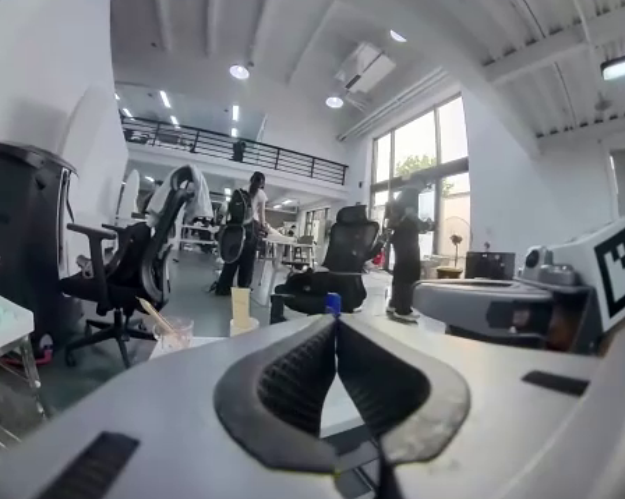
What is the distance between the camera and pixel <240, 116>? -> 6.2 metres
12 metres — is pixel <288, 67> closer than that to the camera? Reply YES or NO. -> YES
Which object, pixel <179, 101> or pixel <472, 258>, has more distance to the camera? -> pixel <179, 101>
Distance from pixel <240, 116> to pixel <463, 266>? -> 7.8 metres
